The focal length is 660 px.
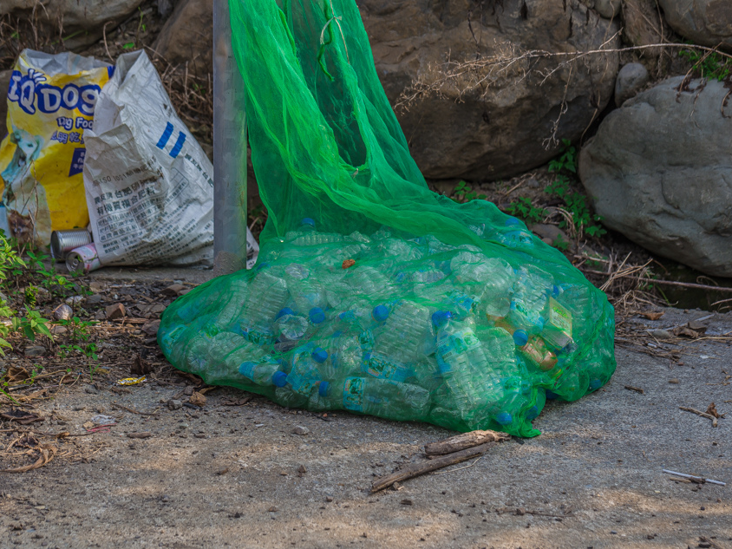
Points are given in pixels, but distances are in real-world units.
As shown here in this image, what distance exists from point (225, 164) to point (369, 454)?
1.42m

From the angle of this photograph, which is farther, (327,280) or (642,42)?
(642,42)

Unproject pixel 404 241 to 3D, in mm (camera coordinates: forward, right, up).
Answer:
(2729, 159, 136)

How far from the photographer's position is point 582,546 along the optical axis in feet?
5.22

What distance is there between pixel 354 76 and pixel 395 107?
1.37 m

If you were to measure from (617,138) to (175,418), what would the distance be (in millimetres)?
3176

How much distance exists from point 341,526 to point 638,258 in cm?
318

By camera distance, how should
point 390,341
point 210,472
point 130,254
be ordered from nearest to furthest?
point 210,472 < point 390,341 < point 130,254

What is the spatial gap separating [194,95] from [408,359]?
2.88 metres

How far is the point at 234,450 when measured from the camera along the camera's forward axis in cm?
204

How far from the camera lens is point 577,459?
6.73 feet

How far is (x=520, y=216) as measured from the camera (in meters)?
4.35

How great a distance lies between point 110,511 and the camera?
5.54ft

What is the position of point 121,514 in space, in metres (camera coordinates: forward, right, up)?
(1.68, -0.62, -0.61)

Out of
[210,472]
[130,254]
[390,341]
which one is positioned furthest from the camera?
[130,254]

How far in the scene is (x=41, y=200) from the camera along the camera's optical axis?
3.87 metres

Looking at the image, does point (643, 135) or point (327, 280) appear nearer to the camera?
point (327, 280)

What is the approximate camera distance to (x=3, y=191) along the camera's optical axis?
3.90 metres

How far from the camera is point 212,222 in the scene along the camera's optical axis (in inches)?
156

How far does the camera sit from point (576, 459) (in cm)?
205

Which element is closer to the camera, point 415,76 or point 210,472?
point 210,472

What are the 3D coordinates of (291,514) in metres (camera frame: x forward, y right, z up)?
(1.71, -0.19, -0.62)

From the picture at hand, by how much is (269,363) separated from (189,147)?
198 cm
